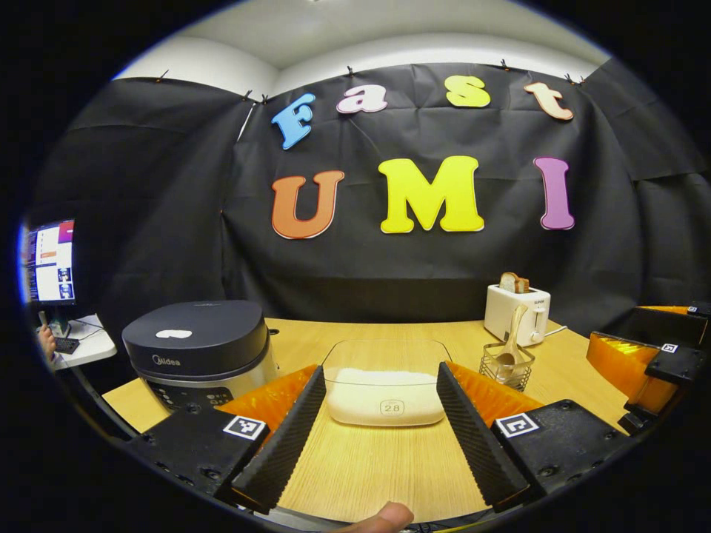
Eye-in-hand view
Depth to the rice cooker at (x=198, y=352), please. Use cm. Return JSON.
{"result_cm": 19.7}
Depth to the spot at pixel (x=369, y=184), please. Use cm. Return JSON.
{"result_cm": 75.8}
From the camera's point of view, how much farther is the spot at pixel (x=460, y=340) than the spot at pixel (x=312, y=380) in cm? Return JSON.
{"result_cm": 44.6}
